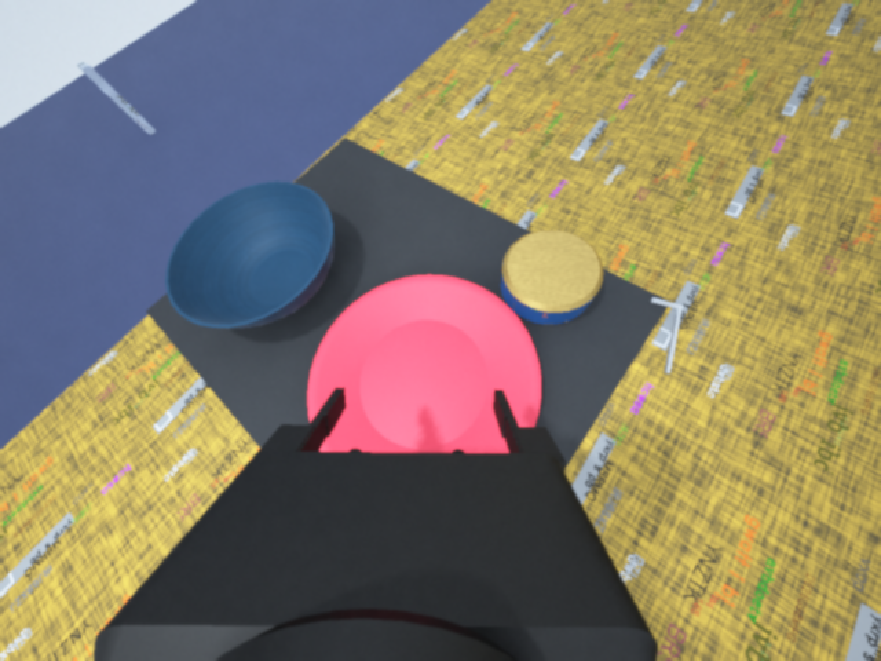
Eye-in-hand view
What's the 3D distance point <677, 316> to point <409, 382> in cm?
24.2 centimetres
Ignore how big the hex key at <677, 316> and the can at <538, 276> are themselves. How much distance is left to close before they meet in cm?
5.1 centimetres
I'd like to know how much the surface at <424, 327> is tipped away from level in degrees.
1 deg
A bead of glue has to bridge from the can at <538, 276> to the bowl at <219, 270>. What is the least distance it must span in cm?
15.8 centimetres
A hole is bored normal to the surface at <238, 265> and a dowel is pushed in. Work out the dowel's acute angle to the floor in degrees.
52 deg
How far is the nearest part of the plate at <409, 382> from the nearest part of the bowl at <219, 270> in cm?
3.2 centimetres
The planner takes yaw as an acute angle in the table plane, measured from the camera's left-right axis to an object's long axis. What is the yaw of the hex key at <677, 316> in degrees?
66 deg
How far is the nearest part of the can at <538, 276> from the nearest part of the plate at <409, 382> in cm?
0.5 centimetres
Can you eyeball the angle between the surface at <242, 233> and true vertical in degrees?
40 deg
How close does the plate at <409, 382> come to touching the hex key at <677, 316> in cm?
10.3 centimetres
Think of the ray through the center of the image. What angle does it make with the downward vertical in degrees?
23 deg
